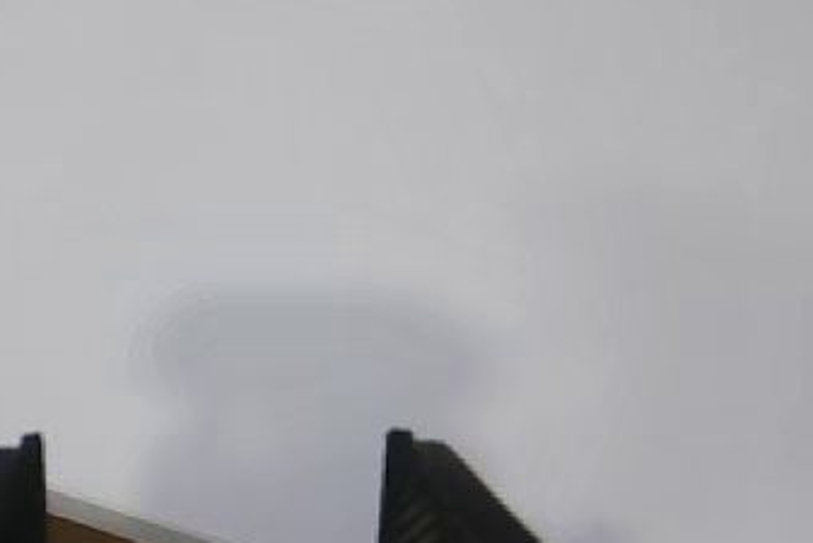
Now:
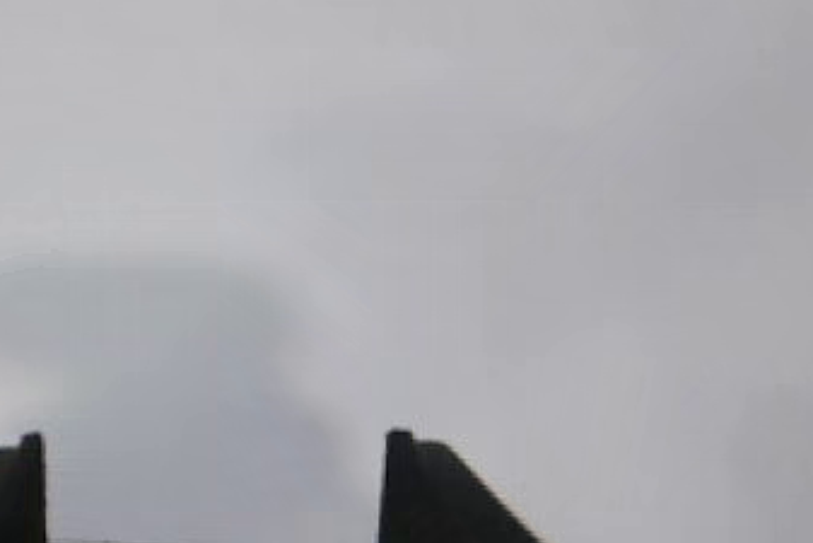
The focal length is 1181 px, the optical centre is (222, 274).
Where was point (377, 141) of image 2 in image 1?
[651, 232]
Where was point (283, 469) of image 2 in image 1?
hidden
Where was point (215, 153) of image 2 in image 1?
[480, 209]
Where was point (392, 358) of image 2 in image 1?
[622, 456]
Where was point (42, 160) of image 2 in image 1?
[308, 181]
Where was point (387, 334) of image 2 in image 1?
[621, 431]
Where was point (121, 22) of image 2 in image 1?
[412, 63]
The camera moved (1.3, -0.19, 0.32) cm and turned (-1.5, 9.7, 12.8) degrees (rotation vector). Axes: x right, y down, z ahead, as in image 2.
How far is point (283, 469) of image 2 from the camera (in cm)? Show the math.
In image 1: hidden, so can't triangulate
Depth ≈ 34.2 cm
